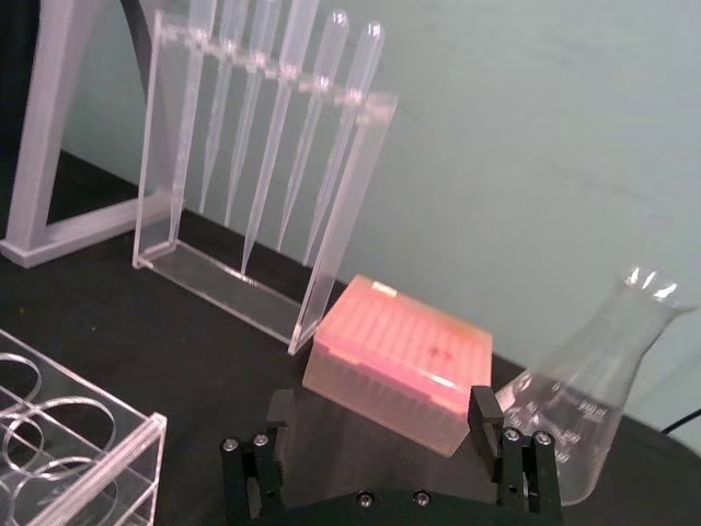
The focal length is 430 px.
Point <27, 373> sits 10in from the camera.
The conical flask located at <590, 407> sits 10in from the camera.
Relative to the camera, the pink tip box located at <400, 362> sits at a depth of 10in.
